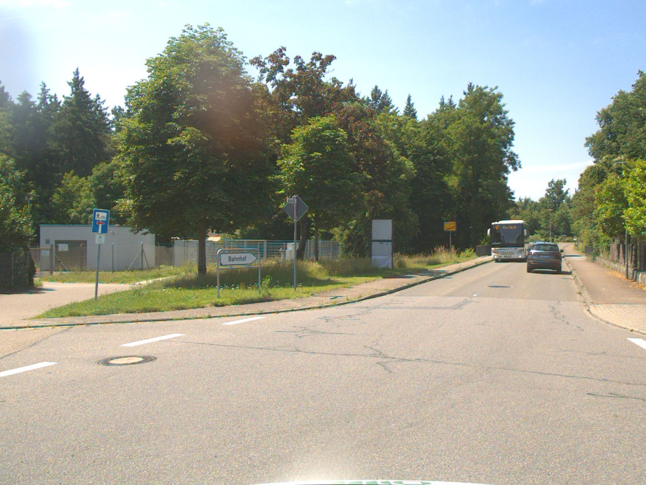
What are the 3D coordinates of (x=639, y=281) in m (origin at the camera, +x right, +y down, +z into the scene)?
(12.01, 1.40, 24.39)

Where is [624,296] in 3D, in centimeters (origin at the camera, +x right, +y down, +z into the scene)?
(868, 147, 1851)

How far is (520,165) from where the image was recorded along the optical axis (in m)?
71.2

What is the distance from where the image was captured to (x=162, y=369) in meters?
8.11

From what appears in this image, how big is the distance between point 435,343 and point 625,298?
10.3 m

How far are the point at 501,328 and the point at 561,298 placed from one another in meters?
7.95

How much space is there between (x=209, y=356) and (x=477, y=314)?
23.9ft

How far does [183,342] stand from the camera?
410 inches

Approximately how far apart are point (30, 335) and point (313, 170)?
19.4 m

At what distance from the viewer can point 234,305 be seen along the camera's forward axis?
55.3ft

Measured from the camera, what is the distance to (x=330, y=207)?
1141 inches

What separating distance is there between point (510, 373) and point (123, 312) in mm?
10054

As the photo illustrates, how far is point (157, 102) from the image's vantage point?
24.7 m

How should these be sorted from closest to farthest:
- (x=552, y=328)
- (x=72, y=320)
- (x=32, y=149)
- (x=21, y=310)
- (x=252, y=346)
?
(x=252, y=346), (x=552, y=328), (x=72, y=320), (x=21, y=310), (x=32, y=149)

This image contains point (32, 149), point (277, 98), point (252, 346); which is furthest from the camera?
point (32, 149)

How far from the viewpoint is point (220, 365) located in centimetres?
830

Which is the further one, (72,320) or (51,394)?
(72,320)

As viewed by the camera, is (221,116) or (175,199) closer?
(221,116)

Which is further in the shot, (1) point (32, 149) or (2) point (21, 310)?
(1) point (32, 149)

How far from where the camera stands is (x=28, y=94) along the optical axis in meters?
78.1

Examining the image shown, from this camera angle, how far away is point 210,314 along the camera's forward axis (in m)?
14.5

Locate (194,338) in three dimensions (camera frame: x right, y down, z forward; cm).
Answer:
(-214, 152, 1097)

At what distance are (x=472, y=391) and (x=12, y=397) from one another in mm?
4716
